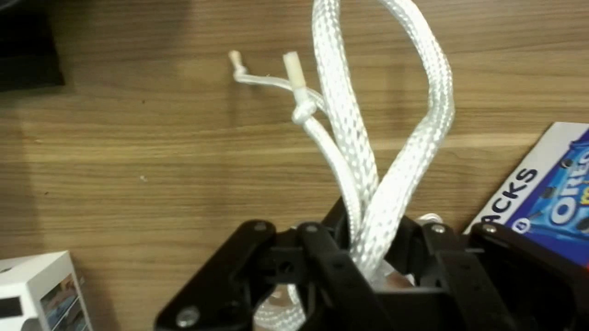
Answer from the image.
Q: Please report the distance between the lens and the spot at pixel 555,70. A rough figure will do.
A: About 31 centimeters.
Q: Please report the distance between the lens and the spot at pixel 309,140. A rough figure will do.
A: About 32 centimeters.
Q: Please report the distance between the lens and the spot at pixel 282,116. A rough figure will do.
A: About 32 centimeters.
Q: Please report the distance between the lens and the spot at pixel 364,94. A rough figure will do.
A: About 31 centimeters.
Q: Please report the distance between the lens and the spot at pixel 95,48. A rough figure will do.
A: About 30 centimeters.
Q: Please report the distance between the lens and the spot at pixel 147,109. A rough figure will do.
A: About 31 centimeters.
